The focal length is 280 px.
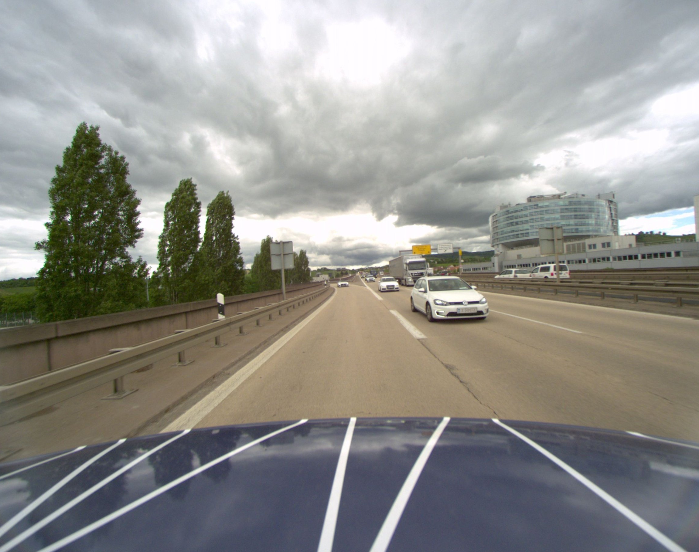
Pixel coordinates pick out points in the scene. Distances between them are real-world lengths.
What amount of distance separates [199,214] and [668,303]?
106 ft

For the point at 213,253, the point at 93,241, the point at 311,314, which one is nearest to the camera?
the point at 311,314

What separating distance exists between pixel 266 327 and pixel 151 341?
13.0ft

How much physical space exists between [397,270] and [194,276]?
26.0m

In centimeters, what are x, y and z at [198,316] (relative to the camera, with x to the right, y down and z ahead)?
(-397, 108, 734)

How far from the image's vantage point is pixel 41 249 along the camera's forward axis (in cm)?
1552

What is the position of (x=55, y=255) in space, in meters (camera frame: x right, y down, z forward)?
(-15.81, -1.09, 15.19)

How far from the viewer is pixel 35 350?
3605 millimetres

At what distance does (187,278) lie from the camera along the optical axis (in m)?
25.8

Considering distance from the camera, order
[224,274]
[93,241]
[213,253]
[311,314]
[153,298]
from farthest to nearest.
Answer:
[213,253]
[224,274]
[153,298]
[93,241]
[311,314]

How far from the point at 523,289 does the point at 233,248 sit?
32.0 metres

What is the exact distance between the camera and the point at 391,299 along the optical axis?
60.2 ft

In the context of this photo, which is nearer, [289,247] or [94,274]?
[289,247]

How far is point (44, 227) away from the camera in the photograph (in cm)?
1577

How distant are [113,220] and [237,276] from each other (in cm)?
1994

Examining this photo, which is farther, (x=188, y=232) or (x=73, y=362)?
(x=188, y=232)

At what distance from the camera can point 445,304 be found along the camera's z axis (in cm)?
949

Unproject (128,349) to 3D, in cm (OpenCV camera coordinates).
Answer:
(-406, 135, 514)

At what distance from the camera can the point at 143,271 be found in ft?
59.0

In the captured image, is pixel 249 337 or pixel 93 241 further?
pixel 93 241

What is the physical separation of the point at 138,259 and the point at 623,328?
2343 centimetres

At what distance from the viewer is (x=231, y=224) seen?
36127 mm

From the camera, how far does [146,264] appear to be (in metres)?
18.0
